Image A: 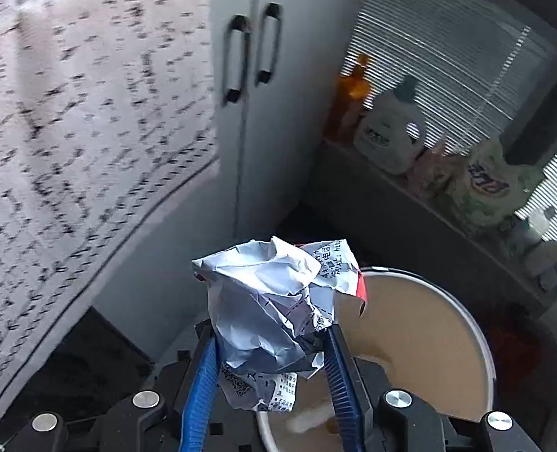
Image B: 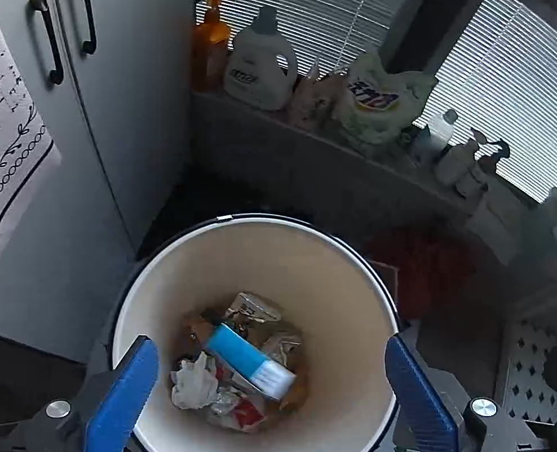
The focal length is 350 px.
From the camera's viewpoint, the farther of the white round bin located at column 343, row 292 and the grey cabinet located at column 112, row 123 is the grey cabinet.
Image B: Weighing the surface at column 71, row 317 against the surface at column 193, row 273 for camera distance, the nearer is the surface at column 193, row 273.
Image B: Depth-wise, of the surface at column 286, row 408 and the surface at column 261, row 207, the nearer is the surface at column 286, row 408.
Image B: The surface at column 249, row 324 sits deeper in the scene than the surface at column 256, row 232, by 146 millimeters.
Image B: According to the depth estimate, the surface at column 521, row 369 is 1029 millimeters from the camera.
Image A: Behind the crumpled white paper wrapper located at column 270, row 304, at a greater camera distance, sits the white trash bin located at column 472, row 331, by 200 millimeters.
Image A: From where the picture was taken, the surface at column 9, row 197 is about 198 millimeters away.
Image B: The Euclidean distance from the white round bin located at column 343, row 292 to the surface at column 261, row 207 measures 762 millimeters.
